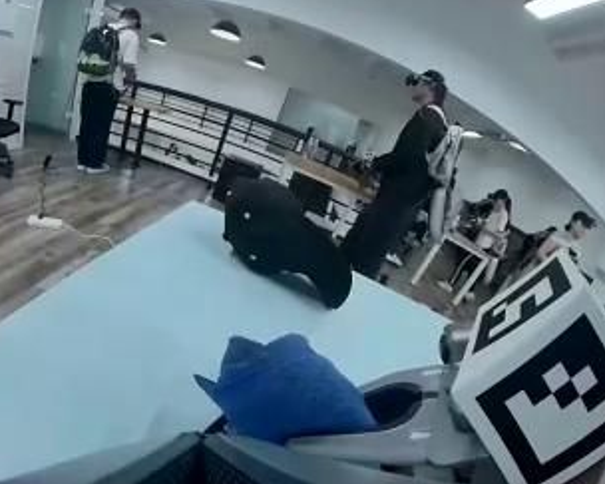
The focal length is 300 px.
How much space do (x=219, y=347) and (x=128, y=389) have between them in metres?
0.12

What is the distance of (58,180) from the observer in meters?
2.02

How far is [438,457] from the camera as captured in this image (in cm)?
13.6

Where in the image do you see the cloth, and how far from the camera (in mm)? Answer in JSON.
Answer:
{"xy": [283, 381], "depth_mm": 178}

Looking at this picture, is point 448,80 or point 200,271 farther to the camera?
point 448,80

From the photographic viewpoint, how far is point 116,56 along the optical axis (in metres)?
2.02

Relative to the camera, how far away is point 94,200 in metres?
1.99

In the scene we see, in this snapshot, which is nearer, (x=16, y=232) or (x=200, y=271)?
(x=200, y=271)

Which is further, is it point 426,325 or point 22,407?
point 426,325

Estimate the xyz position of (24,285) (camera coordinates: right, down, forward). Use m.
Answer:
(-1.247, 0.164, 0.979)

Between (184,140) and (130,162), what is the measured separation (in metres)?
0.84

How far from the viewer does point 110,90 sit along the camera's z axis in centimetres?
223.8

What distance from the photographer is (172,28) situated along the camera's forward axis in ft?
12.99

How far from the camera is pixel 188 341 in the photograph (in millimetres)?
286

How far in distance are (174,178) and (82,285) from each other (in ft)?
10.84

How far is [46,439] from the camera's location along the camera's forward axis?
126 millimetres

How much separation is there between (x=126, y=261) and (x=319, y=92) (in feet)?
14.35

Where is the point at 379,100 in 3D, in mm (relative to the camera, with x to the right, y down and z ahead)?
(1095, -1907, 4162)
